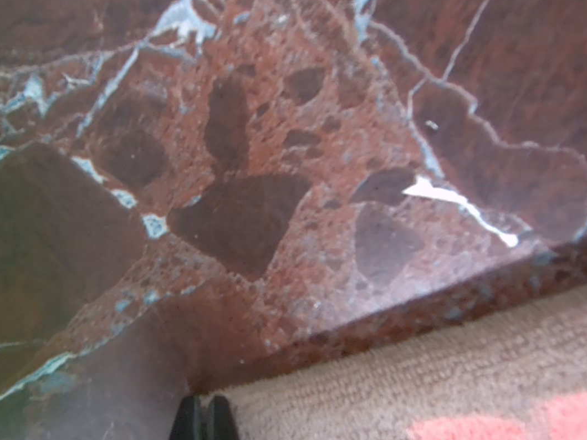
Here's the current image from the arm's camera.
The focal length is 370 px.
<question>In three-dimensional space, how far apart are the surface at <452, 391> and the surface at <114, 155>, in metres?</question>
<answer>Around 0.095 metres, point to point.</answer>
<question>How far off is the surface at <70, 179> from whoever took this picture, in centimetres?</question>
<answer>About 8.1 centimetres from the camera.</answer>
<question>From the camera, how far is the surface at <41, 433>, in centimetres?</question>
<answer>Maybe 9.3 centimetres.</answer>
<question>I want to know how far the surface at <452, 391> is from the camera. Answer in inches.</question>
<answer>I'd estimate 3.9 inches.</answer>
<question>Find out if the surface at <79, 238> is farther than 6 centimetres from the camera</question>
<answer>yes</answer>
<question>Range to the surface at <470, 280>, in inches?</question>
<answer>3.8 inches or so.</answer>
